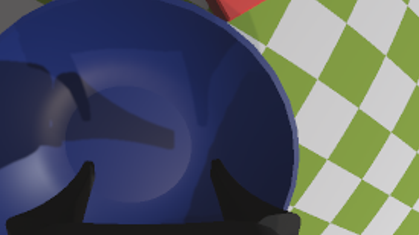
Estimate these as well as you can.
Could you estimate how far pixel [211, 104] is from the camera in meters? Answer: 0.187 m.
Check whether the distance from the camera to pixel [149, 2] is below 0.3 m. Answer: Yes.
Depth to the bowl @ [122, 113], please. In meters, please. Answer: 0.188 m.
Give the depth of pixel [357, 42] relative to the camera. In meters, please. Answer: 0.202 m.
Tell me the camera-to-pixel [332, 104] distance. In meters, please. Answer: 0.212 m.
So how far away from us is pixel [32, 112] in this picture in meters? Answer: 0.171 m.
